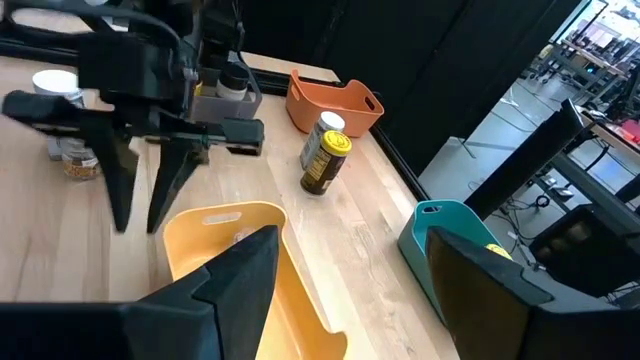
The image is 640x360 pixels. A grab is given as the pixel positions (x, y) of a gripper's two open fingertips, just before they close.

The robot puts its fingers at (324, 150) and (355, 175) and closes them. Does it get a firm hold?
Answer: No

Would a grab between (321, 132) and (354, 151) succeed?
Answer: No

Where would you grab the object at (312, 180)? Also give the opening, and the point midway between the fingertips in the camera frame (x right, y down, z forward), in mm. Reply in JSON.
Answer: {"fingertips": [[311, 143], [349, 164]], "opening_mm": 70, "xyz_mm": [13, -45, 524]}

